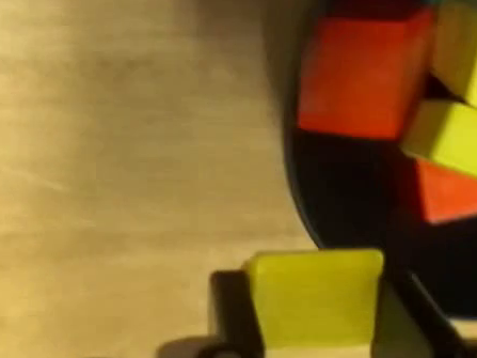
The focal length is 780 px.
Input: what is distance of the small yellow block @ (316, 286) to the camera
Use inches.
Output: 6.3
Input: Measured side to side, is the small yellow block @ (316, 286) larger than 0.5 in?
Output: yes
